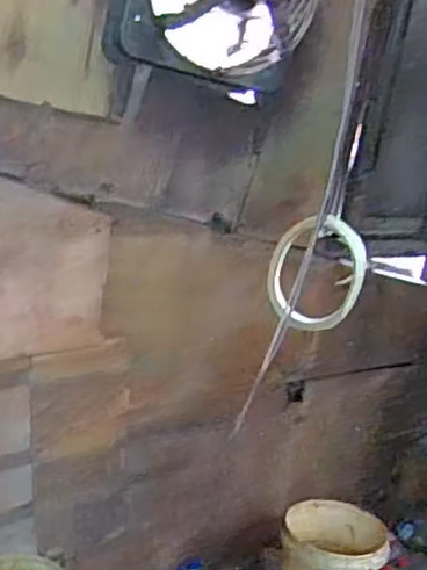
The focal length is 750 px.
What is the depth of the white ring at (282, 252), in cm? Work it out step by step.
Edges: (315, 215), (315, 332)
Actual size: about 10.2 cm
Size in the image = 332 - 215 = 117 px
Distance = focal length * actual size / size in the image = 750 * 10.2 / 117 = 65.4 cm
